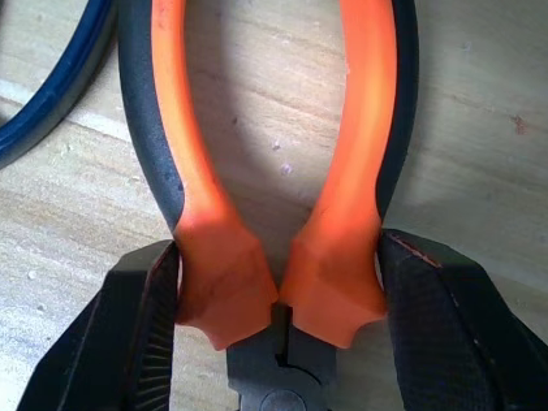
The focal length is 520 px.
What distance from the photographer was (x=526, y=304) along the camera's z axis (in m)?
0.120

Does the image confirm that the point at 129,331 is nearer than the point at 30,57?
Yes

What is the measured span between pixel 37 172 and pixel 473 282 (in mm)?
87

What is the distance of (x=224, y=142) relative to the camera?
0.375 ft

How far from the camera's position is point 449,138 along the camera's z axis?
0.394 ft

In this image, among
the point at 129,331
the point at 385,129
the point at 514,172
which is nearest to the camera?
the point at 129,331

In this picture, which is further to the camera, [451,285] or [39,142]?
[39,142]

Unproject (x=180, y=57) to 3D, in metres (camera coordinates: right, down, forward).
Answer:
(-0.017, -0.027, 0.094)

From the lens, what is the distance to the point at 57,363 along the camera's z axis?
0.063 m

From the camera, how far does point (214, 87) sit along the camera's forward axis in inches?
4.55

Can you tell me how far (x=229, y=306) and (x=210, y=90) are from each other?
49 mm

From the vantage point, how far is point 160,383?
0.247 feet

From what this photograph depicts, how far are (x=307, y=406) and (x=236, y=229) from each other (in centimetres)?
3.6

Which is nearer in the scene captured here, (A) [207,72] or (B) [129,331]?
(B) [129,331]

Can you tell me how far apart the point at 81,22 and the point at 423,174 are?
0.082 meters

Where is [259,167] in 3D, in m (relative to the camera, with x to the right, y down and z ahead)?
(-0.003, -0.008, 0.114)

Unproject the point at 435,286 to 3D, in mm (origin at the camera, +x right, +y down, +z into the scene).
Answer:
(23, 12, 77)

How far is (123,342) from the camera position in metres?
0.065

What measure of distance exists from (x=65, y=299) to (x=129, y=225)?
0.82 inches

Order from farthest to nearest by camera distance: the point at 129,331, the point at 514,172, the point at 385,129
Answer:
the point at 514,172, the point at 385,129, the point at 129,331

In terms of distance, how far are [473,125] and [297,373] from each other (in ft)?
0.227

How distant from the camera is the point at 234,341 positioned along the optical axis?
98 millimetres

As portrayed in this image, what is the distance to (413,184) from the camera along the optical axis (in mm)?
117
